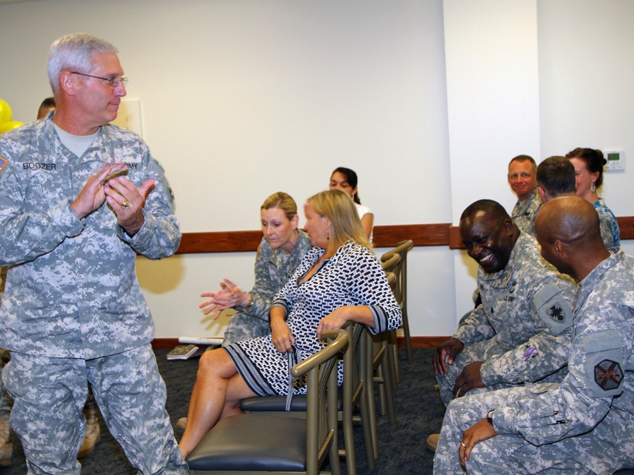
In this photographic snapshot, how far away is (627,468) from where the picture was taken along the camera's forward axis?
75.3 inches

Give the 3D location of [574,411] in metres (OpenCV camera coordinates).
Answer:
(0.73, 0.49, 1.83)

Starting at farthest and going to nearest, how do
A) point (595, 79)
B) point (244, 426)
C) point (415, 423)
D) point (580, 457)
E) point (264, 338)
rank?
point (595, 79), point (415, 423), point (264, 338), point (244, 426), point (580, 457)

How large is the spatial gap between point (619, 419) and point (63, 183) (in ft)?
6.03

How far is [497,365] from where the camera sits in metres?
2.48

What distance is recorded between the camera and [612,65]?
469 centimetres

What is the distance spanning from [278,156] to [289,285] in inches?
90.5

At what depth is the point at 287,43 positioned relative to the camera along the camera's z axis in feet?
17.2

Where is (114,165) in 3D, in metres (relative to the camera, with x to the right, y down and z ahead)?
(-0.60, -0.21, 1.90)

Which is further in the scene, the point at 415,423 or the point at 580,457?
the point at 415,423

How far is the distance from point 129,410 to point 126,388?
0.23 feet

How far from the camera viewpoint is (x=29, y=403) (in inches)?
76.8

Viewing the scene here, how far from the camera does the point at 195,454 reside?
2251mm

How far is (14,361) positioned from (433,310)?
376cm

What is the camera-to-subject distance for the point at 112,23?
5507 mm

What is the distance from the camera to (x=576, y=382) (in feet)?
6.00

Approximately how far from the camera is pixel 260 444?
2254 mm

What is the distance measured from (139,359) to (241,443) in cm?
49

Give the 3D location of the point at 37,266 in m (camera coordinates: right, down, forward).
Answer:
(-0.86, 0.09, 1.98)

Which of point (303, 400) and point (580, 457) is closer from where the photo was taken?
point (580, 457)

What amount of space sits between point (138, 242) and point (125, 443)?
67 cm

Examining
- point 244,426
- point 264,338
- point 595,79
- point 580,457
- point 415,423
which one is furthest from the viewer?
point 595,79

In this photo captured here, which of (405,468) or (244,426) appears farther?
(405,468)
